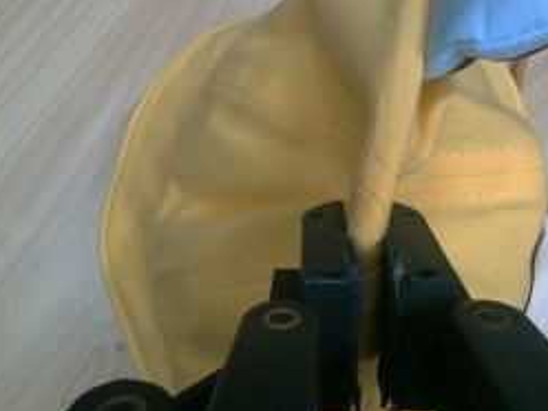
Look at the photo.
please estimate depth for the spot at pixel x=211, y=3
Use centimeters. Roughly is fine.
The distance from the camera to the spot at pixel x=211, y=3 is 26 centimeters.
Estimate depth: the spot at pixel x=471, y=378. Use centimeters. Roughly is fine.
The depth of the spot at pixel x=471, y=378 is 6 centimeters.
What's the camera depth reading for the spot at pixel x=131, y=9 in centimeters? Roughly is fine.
From where the picture was taken, the spot at pixel x=131, y=9 is about 26 centimeters away.
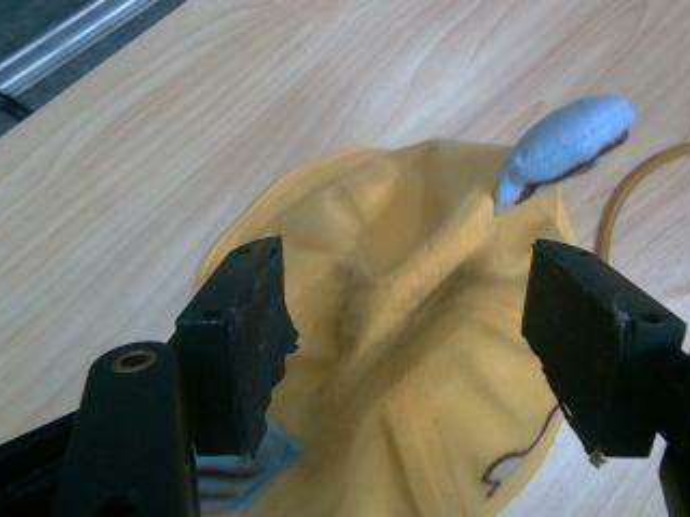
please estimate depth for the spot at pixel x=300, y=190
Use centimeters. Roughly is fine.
The distance from the camera to the spot at pixel x=300, y=190 is 25 centimeters.
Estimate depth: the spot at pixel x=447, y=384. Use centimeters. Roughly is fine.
The depth of the spot at pixel x=447, y=384 is 14 centimeters.
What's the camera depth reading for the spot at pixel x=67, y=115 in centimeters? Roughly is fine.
From where the picture was taken, the spot at pixel x=67, y=115 is about 27 centimeters away.
